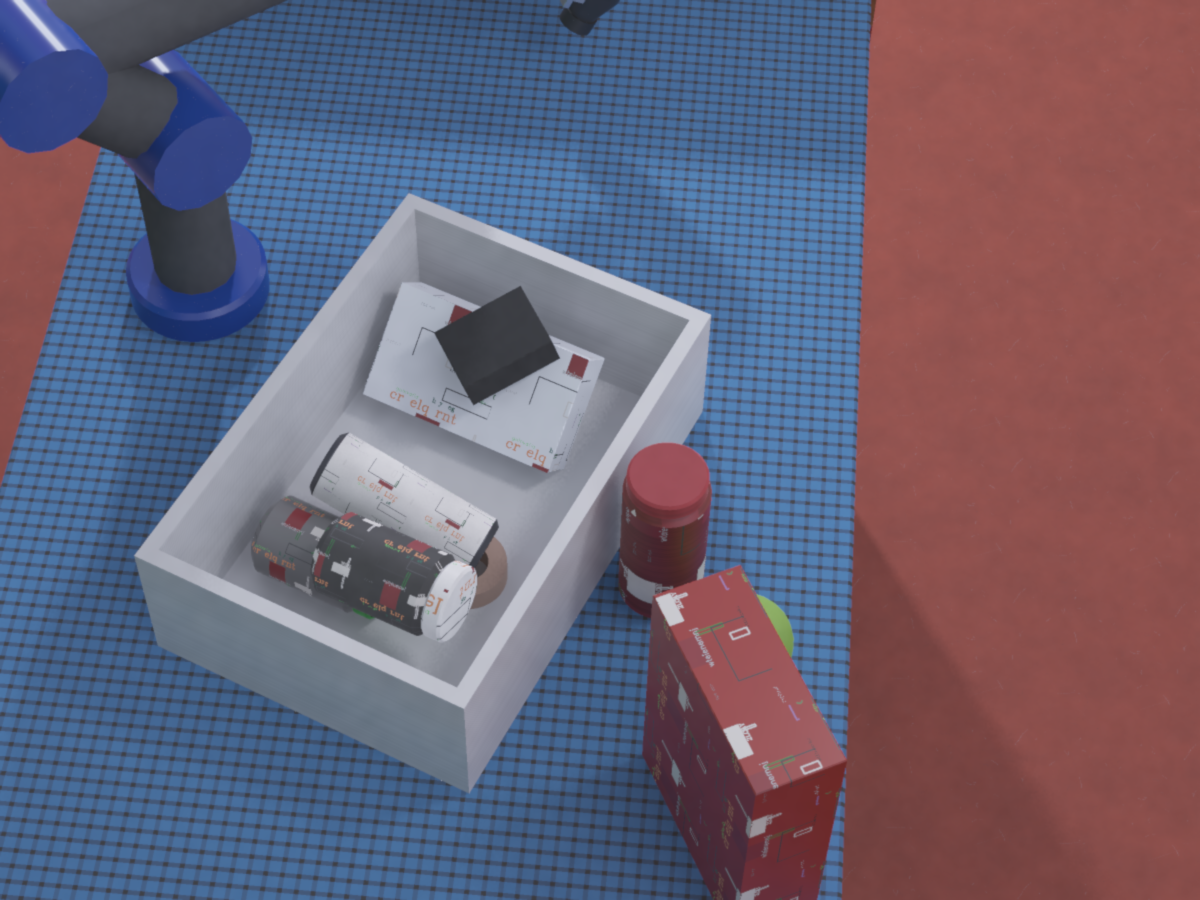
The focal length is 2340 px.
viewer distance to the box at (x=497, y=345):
5.7 feet
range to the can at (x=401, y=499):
5.5 feet
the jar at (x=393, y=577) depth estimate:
5.3 feet
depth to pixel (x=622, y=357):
6.0 feet
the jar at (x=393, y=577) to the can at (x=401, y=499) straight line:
0.3 feet
